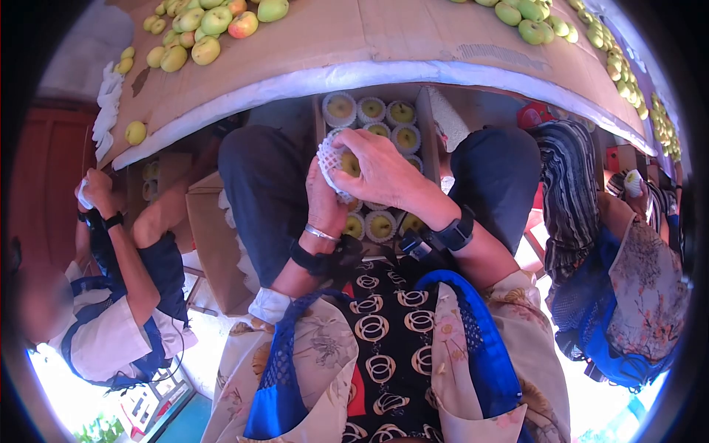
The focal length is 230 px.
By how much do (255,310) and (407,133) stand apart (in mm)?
518

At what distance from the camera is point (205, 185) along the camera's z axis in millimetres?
572

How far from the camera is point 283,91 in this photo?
1.055 feet

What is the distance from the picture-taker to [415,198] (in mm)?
244

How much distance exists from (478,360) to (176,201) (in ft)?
2.40

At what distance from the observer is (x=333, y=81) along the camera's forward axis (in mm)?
310

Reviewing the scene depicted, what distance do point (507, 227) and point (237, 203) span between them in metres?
0.39

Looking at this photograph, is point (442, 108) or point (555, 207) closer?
point (555, 207)

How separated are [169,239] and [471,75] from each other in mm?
805

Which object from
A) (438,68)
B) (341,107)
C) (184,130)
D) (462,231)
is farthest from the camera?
(341,107)

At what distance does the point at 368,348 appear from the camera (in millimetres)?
222

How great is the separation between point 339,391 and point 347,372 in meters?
0.03

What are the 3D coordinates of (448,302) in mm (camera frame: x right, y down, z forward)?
(109, 82, 230)

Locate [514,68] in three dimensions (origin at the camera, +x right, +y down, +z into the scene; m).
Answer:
(0.297, -0.295, 0.254)

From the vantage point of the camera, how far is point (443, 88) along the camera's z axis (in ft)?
2.18

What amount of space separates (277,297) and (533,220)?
0.90 m

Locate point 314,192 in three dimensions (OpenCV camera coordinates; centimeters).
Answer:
(-4.8, -4.7, 28.3)

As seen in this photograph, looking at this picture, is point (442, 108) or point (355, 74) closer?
point (355, 74)

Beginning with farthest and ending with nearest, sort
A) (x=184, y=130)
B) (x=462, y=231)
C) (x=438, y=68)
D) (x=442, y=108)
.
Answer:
(x=442, y=108) > (x=184, y=130) > (x=438, y=68) > (x=462, y=231)

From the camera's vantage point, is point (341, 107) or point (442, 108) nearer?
point (341, 107)

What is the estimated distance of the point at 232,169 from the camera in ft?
0.92

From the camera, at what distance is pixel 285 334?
0.20 metres

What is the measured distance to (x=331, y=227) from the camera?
0.956 ft
